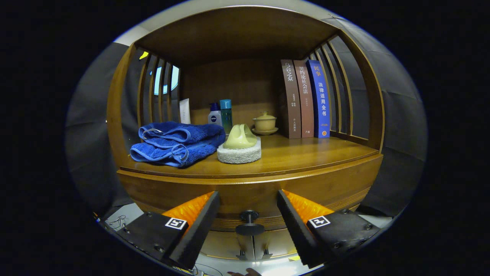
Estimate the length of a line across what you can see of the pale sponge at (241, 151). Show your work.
Actual span: about 6.8 cm
Edge pixels: (218, 157), (260, 148)
Span in pixels = sqrt((260 - 218)^2 + (157 - 148)^2) = 43 px
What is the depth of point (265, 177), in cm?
14.2
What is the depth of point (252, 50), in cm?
34.2
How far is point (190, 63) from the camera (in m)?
0.38
